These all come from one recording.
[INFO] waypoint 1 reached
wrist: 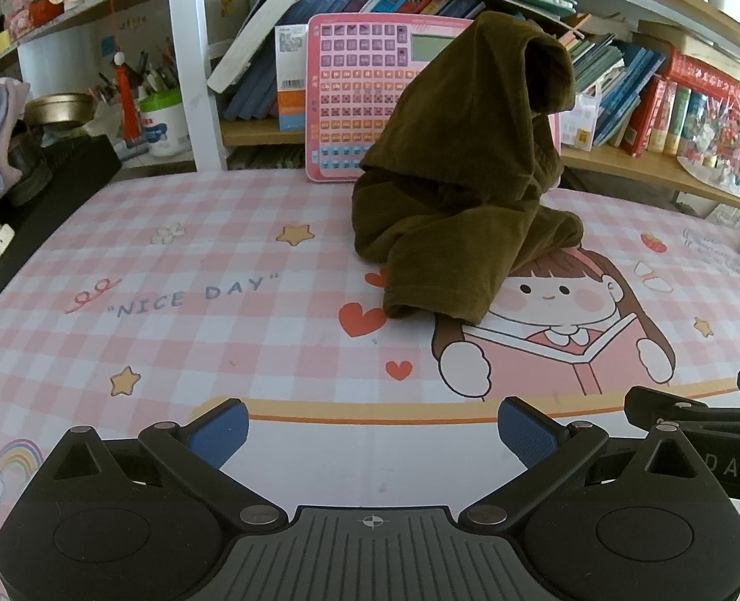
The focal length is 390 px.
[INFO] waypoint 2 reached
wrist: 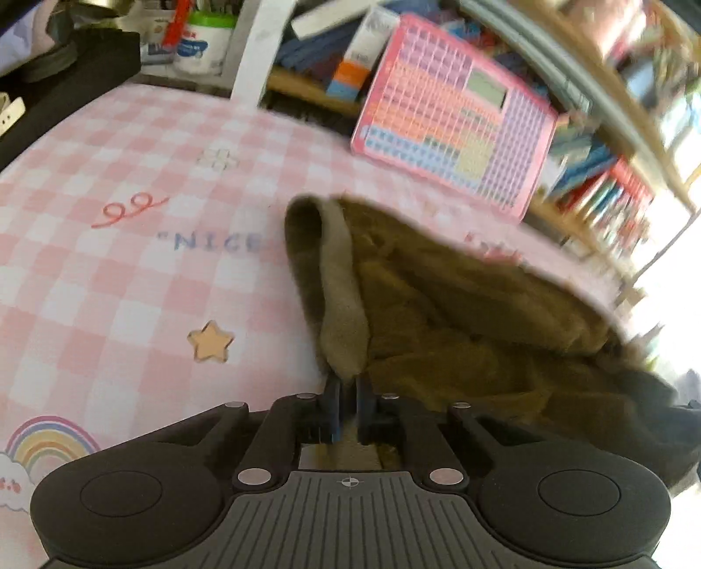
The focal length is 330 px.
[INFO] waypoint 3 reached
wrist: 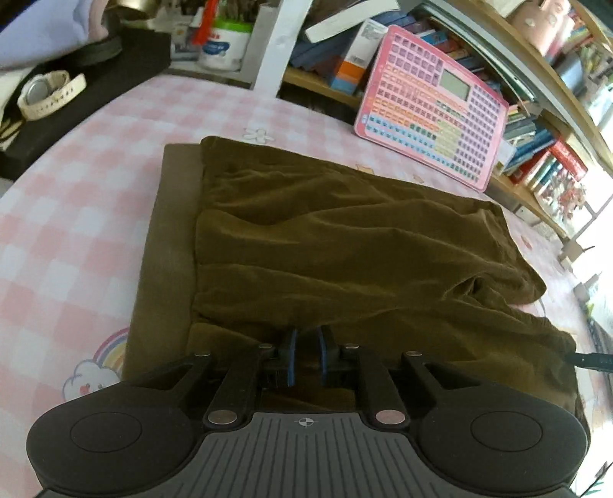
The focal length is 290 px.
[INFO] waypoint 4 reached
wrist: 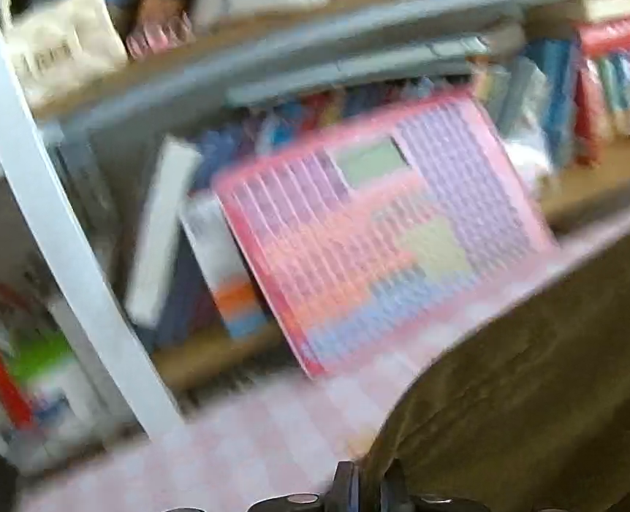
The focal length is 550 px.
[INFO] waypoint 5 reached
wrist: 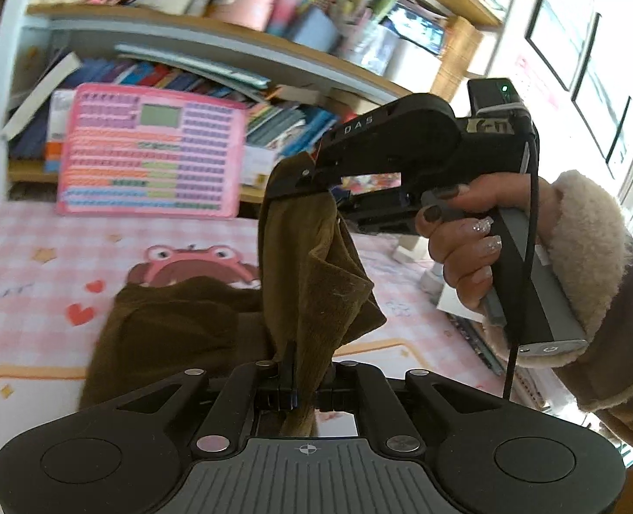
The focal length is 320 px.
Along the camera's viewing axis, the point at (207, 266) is 0.424 meters out.
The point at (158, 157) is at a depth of 0.464 meters.
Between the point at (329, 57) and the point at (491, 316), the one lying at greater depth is the point at (329, 57).
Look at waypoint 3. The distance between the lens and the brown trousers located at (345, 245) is 0.187 meters.
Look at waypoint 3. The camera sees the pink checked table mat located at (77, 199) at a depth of 0.168 meters.
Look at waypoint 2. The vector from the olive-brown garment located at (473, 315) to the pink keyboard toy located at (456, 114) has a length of 0.313 meters.
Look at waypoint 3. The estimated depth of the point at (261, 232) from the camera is 0.178 meters.
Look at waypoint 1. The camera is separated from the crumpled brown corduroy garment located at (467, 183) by 0.264 meters.
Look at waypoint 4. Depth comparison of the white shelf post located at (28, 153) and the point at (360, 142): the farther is the point at (360, 142).
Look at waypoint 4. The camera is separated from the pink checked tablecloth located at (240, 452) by 0.438 meters.
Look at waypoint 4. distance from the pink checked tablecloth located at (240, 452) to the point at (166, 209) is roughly 0.223 meters
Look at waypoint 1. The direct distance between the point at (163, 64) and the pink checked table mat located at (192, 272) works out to 0.506 meters.
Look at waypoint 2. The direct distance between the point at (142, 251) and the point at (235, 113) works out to 0.247 meters.
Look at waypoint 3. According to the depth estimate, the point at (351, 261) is 0.186 meters from the camera.
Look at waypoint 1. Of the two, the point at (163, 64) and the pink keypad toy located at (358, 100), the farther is the point at (163, 64).
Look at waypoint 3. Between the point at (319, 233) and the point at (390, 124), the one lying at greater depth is the point at (390, 124).
